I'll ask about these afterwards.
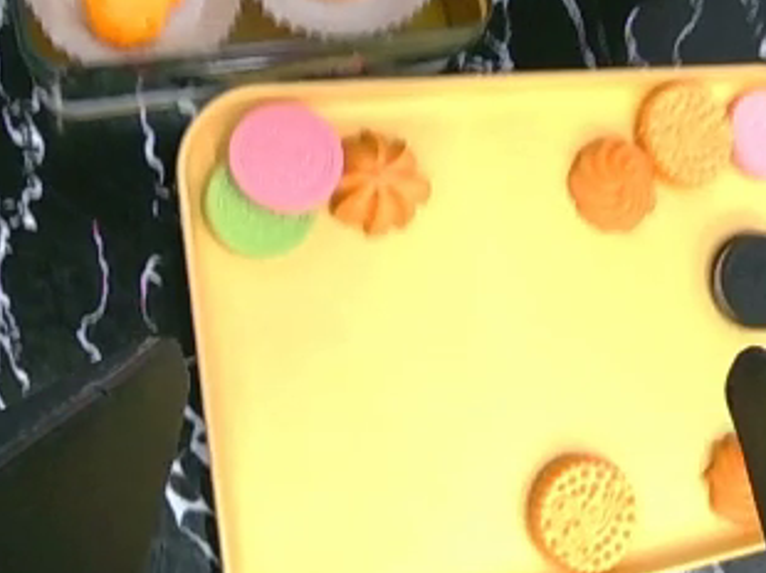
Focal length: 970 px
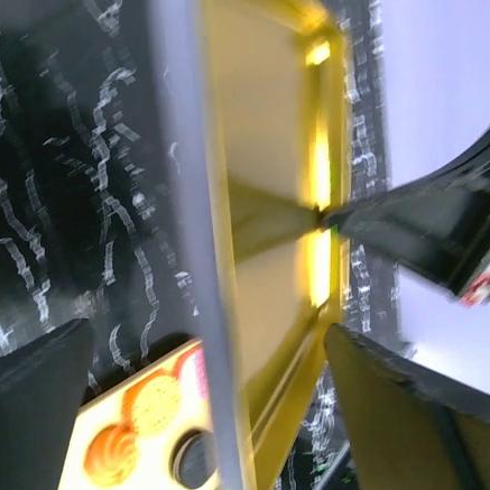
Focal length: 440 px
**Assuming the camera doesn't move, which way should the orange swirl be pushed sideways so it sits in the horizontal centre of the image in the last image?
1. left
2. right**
2

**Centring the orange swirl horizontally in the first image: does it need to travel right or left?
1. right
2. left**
2

